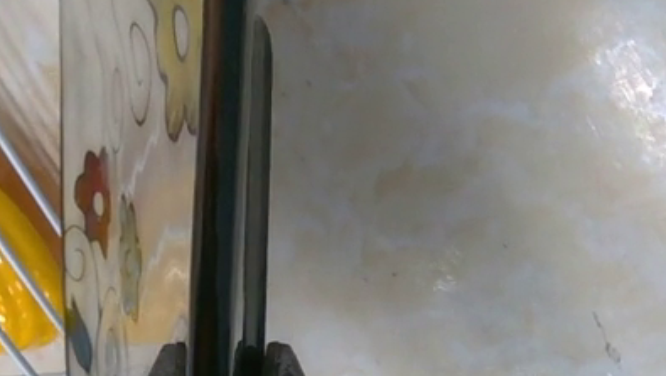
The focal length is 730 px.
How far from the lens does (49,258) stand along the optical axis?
322 millimetres

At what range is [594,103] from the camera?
0.222 m

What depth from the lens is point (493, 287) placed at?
0.267m

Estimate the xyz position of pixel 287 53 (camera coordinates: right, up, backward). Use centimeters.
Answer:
(-1.6, 4.5, -25.1)

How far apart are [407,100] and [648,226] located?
0.274ft

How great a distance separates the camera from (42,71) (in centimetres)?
30.0

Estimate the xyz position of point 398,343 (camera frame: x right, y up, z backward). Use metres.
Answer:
(0.026, -0.064, -0.299)

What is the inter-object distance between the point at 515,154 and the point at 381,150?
0.044 metres

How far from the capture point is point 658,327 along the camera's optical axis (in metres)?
0.251

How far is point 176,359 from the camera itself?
121 mm

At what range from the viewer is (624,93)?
21.7 centimetres

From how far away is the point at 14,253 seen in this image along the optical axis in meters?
0.310

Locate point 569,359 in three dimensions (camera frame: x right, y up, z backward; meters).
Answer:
(0.085, -0.063, -0.271)

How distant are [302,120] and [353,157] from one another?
2.2 cm

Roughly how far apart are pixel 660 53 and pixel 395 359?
0.514ft

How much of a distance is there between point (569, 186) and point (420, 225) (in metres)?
0.053

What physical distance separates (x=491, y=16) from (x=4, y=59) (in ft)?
0.673

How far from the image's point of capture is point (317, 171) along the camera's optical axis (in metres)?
0.271
